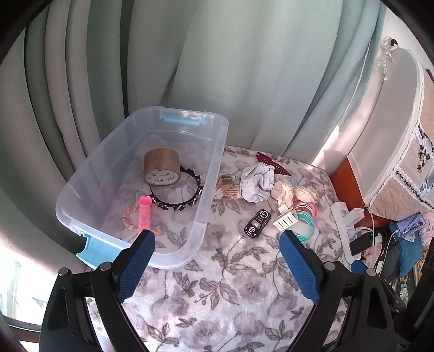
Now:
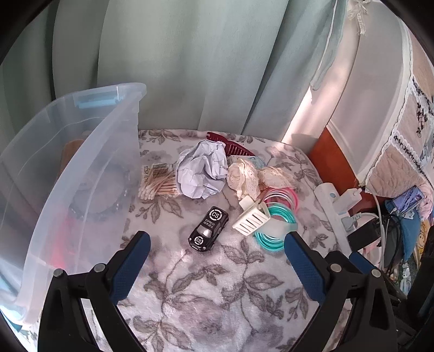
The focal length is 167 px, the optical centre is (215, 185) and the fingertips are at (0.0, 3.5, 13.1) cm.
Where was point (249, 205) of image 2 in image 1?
[284, 211]
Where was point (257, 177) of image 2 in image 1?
[292, 193]
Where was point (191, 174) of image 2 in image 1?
[253, 186]
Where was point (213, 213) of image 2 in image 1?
[262, 213]
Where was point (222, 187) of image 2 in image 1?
[267, 196]
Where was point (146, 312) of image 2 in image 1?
[211, 275]
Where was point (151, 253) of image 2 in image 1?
[218, 235]
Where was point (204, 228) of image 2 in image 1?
[256, 222]
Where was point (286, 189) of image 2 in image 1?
[310, 203]
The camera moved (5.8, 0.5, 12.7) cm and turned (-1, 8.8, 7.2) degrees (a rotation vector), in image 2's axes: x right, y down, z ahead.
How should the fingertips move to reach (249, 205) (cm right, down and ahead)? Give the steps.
In image 1: (284, 211)
Lens distortion: too large to triangulate
Estimated depth ≈ 26.6 cm
Right of the camera = (x - centre x) · depth / focal length = (249 - 215) · 26.6 / 167 = 5.4 cm
Down from the camera = (y - centre y) · depth / focal length = (205 - 185) · 26.6 / 167 = 3.2 cm
From the fingertips = (right, down, depth) - fingertips = (5.4, 3.2, 26.6) - (0.0, 3.5, 13.1) = (5.4, -0.3, 13.5) cm
Is that point where the fingertips would close? no
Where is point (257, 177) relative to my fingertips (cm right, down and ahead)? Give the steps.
In image 1: (292, 193)
Lens distortion: small
With the camera's turn undone = (292, 193) rotated by (1, -8.8, -7.2) degrees = (263, 182)
Disparity in x = 263 - 257 = 6 px, too small to triangulate
Estimated depth ≈ 25.2 cm
Right of the camera = (x - centre x) · depth / focal length = (257 - 215) · 25.2 / 167 = 6.3 cm
Down from the camera = (y - centre y) · depth / focal length = (177 - 185) · 25.2 / 167 = -1.2 cm
From the fingertips = (right, down, depth) - fingertips = (6.3, -1.2, 25.2) - (0.0, 3.5, 13.1) = (6.3, -4.7, 12.1) cm
Is that point where the fingertips would close? no
